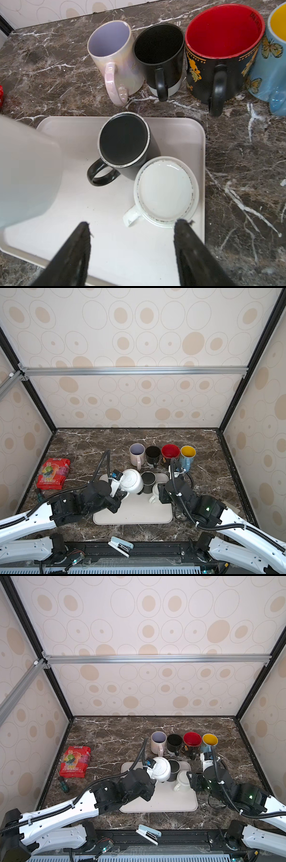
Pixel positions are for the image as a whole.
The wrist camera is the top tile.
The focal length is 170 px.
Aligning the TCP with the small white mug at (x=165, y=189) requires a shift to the right.
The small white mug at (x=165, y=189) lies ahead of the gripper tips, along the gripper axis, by 0.097 m.
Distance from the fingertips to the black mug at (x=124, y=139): 0.151 m.
